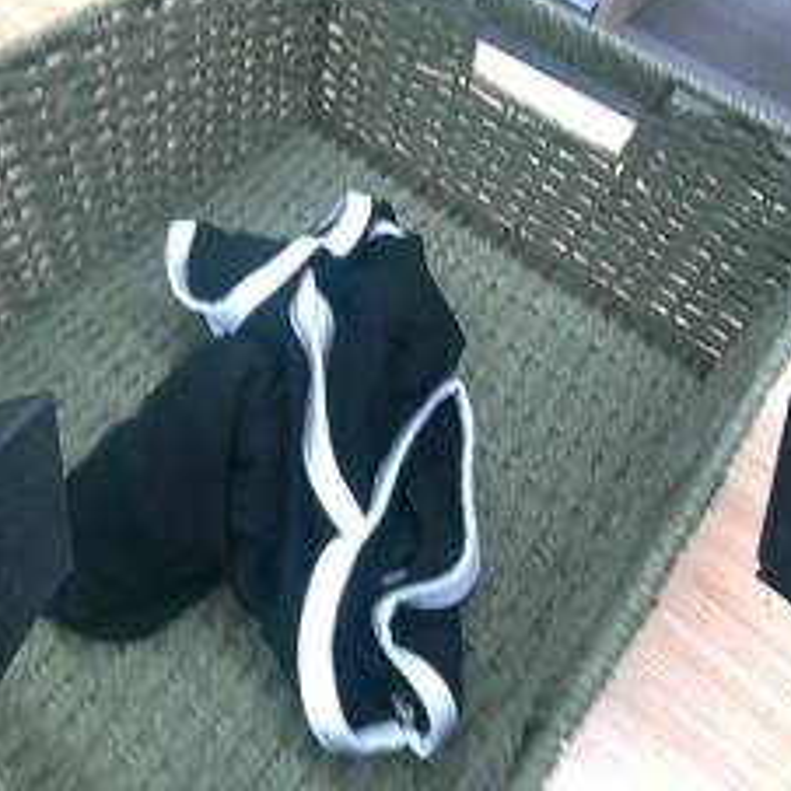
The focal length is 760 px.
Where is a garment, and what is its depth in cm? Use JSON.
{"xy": [278, 484], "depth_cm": 24.2}
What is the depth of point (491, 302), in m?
0.36
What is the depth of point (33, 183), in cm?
29.1
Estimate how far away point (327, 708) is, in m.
0.23
